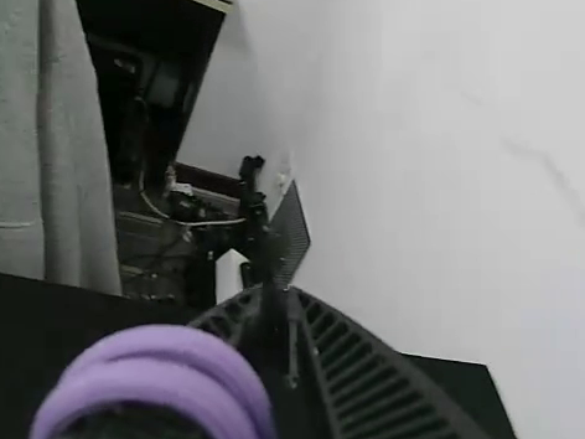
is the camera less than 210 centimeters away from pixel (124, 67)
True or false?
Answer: True
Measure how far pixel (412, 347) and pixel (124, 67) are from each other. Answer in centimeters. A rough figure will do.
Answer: Roughly 127 centimeters
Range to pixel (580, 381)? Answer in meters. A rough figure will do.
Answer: Roughly 0.57 meters
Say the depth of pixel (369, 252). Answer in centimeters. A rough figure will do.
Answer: Roughly 103 centimeters
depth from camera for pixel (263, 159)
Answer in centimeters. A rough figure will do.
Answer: Roughly 180 centimeters
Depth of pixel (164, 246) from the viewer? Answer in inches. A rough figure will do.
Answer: Roughly 65 inches
